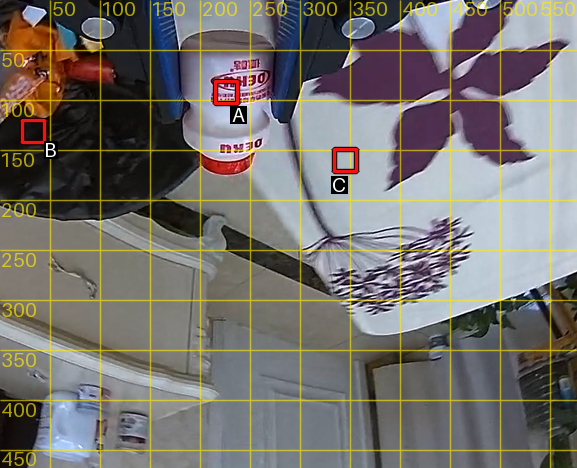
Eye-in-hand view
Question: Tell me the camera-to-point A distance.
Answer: 10.2 centimeters.

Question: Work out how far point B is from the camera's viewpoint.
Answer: 35.4 centimeters.

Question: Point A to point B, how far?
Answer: 34.7 centimeters.

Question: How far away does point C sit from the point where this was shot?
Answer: 22.4 centimeters.

